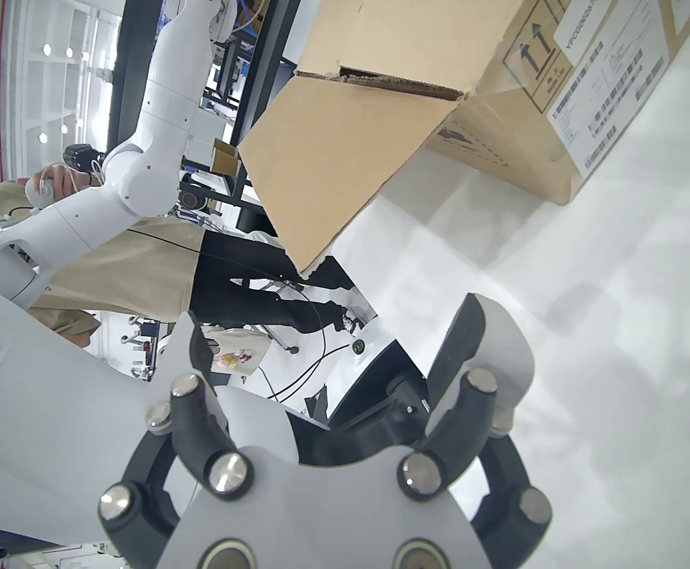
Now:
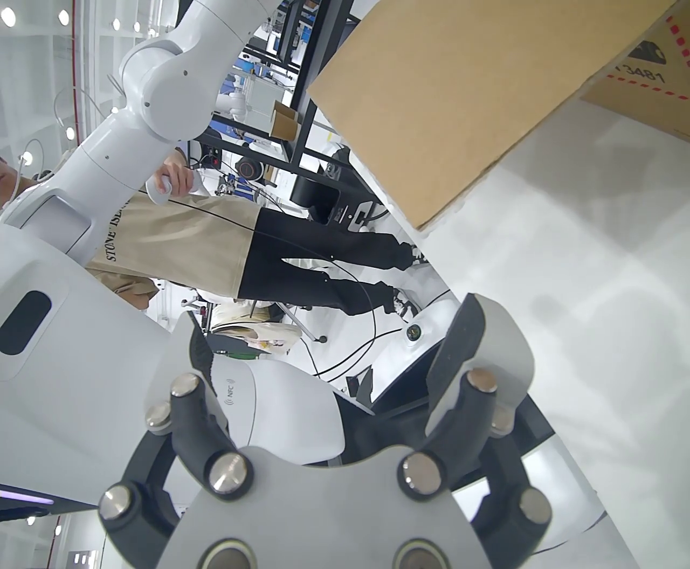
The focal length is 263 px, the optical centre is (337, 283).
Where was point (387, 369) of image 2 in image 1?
[340, 384]
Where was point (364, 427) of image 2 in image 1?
[321, 442]
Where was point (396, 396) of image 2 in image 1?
[348, 409]
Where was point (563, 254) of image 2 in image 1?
[445, 271]
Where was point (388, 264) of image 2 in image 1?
[334, 284]
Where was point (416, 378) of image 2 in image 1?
[364, 389]
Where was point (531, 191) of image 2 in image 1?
[422, 223]
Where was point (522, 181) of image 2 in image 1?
[415, 216]
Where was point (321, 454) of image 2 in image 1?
hidden
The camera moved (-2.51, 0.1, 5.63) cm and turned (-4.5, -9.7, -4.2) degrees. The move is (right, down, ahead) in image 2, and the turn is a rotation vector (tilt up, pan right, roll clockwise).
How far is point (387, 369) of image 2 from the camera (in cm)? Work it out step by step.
Same point in image 1: (340, 384)
Lens distortion: small
Without the rotation = (340, 384) rotated by (4.5, 9.7, 4.2) degrees = (378, 364)
Parallax in x = 378 − 387 = -9 px, too small to triangulate
Depth ≈ 82.1 cm
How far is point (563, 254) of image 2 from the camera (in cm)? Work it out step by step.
Same point in image 1: (445, 271)
Lens distortion: too large to triangulate
Depth ≈ 22.6 cm
